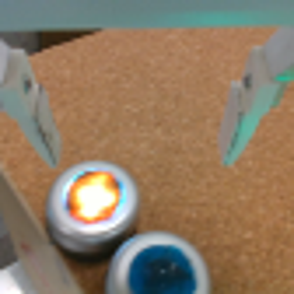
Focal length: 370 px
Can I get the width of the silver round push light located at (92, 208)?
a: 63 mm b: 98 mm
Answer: a
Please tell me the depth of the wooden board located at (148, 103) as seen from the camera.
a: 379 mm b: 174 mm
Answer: a
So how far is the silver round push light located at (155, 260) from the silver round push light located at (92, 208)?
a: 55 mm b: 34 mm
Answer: a
